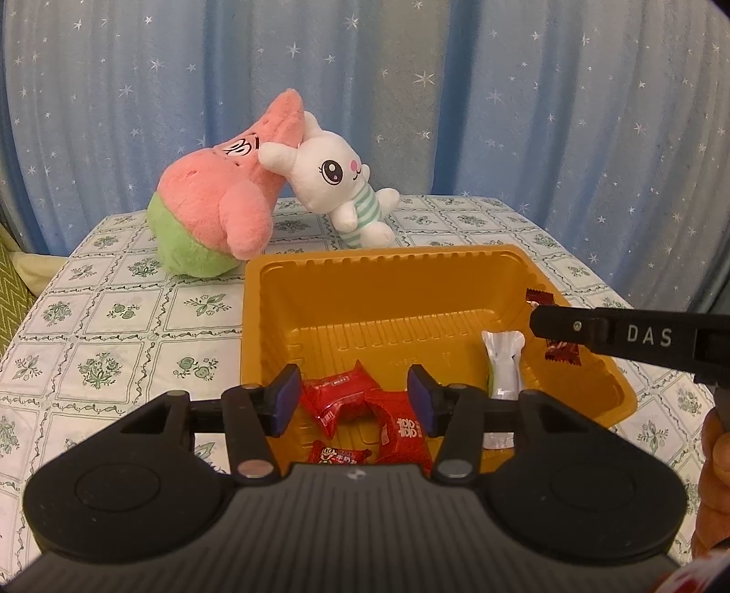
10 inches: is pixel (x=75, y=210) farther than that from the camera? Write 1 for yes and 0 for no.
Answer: 1
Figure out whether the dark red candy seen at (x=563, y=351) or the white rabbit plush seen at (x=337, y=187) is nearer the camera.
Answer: The dark red candy is the nearer one.
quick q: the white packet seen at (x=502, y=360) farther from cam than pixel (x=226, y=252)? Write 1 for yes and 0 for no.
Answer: 0
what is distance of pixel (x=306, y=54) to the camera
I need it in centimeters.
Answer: I'd estimate 53.6 centimeters.
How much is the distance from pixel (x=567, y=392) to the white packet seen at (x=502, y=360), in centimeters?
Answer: Estimated: 7.0 centimeters.
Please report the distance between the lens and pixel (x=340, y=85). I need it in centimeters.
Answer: Depth: 58.8 centimeters.
